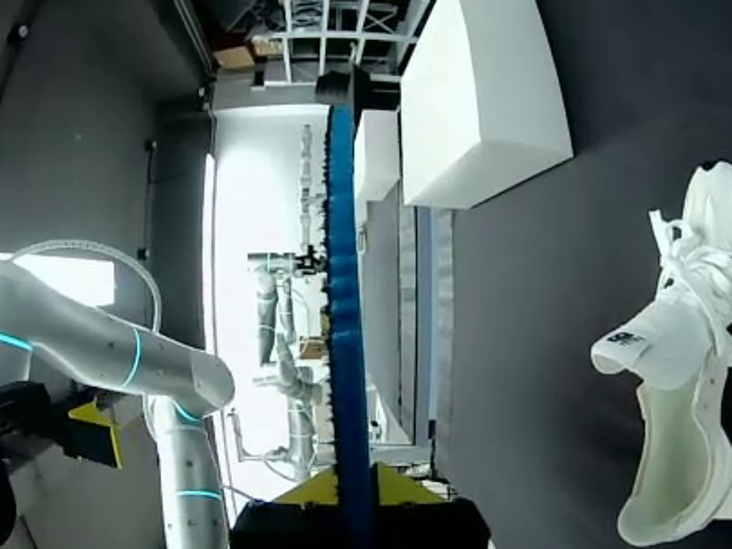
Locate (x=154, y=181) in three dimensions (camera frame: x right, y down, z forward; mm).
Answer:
(-2793, -1328, 4421)

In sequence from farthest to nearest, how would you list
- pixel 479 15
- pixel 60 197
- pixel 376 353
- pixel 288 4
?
pixel 288 4
pixel 60 197
pixel 376 353
pixel 479 15

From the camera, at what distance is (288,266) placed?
5.500 feet

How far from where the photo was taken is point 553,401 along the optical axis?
471 millimetres

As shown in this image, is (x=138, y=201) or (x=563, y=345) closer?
(x=563, y=345)

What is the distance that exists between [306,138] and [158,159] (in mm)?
2185

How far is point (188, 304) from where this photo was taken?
4.443m

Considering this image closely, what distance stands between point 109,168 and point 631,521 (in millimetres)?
4565

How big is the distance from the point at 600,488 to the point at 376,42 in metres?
4.940

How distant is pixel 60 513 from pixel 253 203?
4071 mm

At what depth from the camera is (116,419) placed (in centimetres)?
269.0

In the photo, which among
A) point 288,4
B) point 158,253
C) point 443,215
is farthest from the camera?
point 158,253

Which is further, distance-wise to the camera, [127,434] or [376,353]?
[127,434]

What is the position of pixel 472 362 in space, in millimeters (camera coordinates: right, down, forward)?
(231, 185, 779)

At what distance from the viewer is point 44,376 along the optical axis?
217.5cm

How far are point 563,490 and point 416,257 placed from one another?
930mm

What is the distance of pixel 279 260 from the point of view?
1.666m

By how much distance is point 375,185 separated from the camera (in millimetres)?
1570

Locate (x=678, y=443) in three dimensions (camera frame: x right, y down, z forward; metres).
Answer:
(0.256, 0.125, 0.206)

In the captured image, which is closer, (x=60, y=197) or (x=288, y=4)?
(x=60, y=197)

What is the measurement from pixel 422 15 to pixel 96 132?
137.64 inches

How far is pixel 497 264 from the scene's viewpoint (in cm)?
66.5

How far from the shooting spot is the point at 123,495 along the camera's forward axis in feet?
9.542
